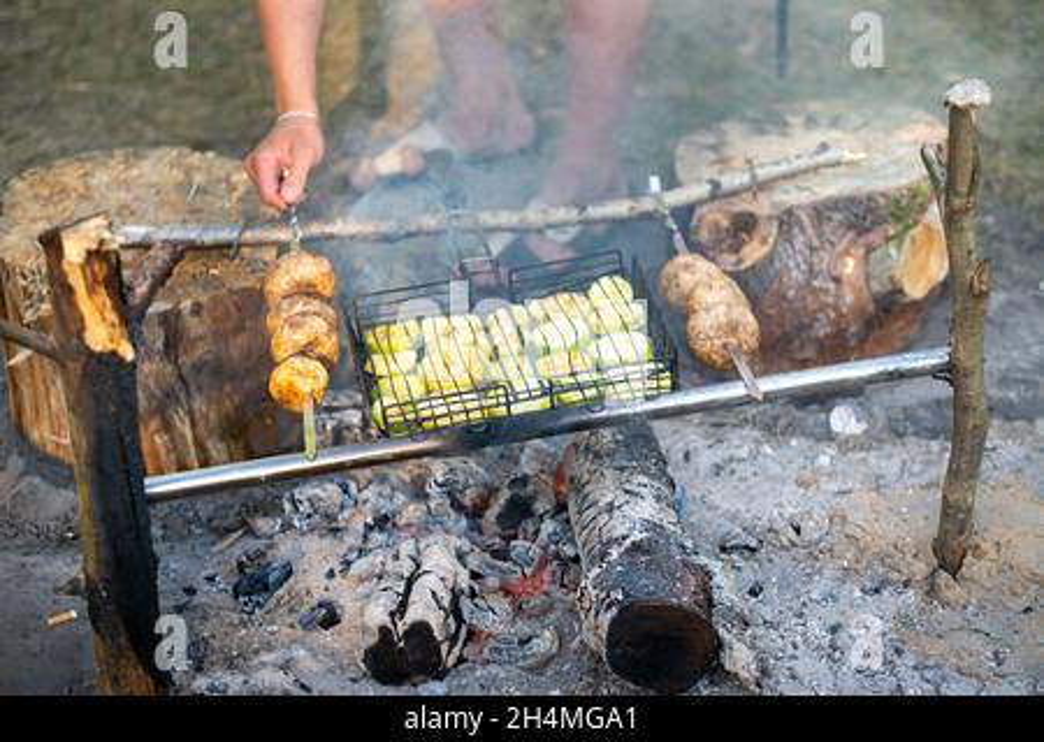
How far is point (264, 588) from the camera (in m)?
4.359
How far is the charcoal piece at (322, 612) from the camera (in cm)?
416.4
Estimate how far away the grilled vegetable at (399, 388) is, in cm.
413.7
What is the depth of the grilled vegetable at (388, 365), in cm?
423.8
